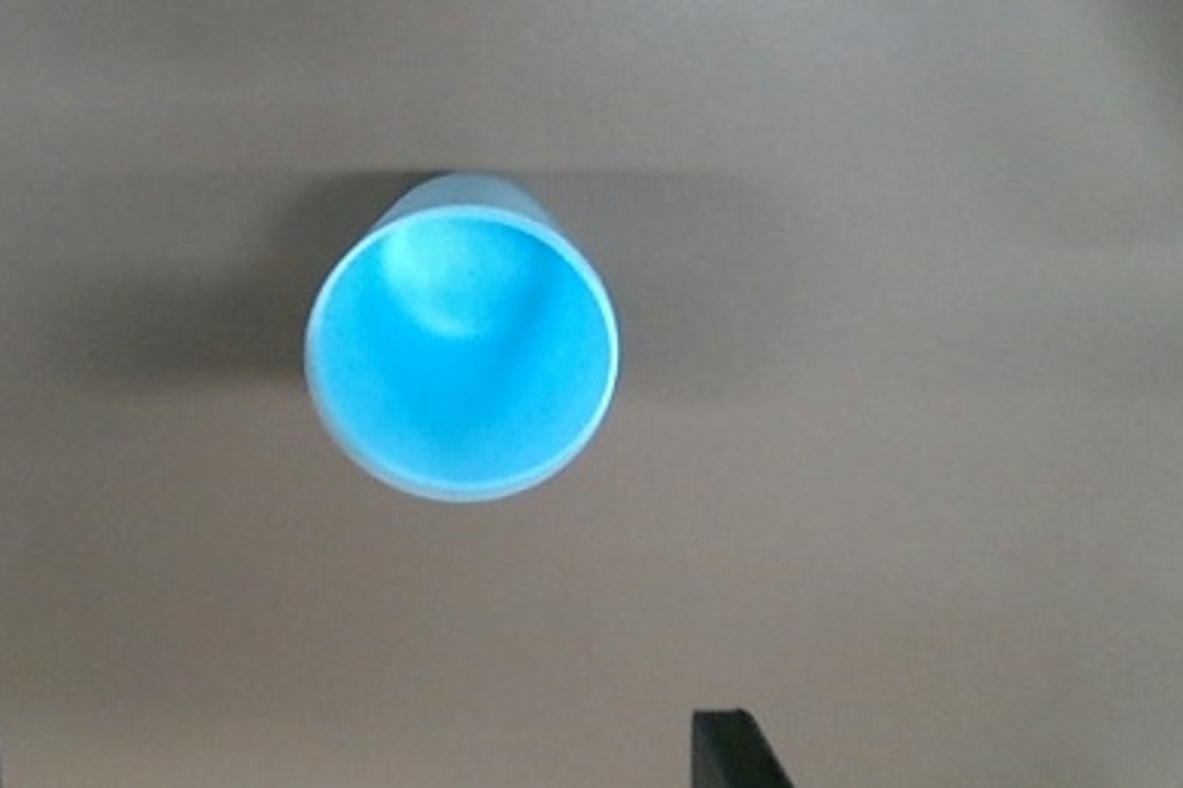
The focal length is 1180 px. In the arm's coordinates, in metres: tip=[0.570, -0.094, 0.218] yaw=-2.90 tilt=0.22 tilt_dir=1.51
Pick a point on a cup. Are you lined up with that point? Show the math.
Cup: at (463, 348)
Going straight down, the gripper lands at: (429, 272)
Error right in the picture: about 0.011 m
Error up in the picture: about -0.022 m
Picture right, in the arm's axes = (cos(yaw), sin(yaw)) = (cos(-2.90), sin(-2.90)) = (-0.971, -0.239)
Picture up, in the arm's axes = (-sin(yaw), cos(yaw)) = (0.239, -0.971)
Move = error right * picture right + error up * picture up = 0.011 * (-0.971, -0.239) + (-0.022) * (0.239, -0.971) = (-0.016, 0.019) m
Target = tip + move = (0.570, -0.094) + (-0.016, 0.019) = (0.554, -0.075) m
Length of the move = sqrt((-0.016)^2 + 0.019^2) = 0.025 m
Lined up (within 0.02 m)? 0.025 >= 0.02, so no
